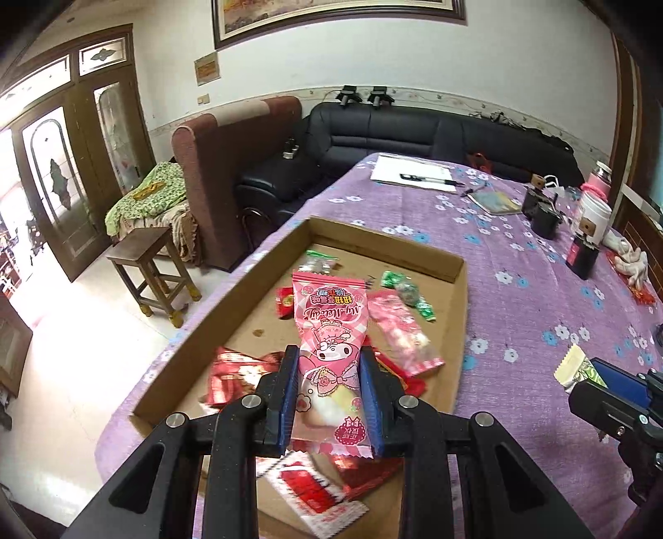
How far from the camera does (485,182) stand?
0.500 meters

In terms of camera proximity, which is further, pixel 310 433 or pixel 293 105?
pixel 293 105

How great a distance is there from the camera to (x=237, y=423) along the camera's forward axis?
0.065 metres

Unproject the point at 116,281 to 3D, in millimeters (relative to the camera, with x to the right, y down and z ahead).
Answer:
(-1718, -37, 1539)

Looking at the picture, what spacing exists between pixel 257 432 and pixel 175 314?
4.438 ft

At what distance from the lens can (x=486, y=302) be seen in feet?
0.831

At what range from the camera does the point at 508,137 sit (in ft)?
3.261

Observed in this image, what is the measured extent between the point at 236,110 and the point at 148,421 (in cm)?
140.2

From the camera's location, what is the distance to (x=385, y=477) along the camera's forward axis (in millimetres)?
130

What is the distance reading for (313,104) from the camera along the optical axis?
1.484 meters

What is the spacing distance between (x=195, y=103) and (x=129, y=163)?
1.109 meters

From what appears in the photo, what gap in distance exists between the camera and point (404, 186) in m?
0.481

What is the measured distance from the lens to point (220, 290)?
0.926 feet

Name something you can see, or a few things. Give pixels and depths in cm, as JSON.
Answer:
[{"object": "purple tablecloth", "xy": [517, 290], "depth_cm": 26.1}, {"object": "cardboard tray", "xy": [458, 290], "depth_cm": 24.4}, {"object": "pink packet", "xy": [326, 332], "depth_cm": 12.3}]

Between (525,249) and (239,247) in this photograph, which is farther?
(239,247)

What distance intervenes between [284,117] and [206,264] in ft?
3.562

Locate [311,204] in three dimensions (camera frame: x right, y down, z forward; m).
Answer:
(-0.027, -0.137, 0.412)

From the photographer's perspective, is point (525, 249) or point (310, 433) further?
point (525, 249)
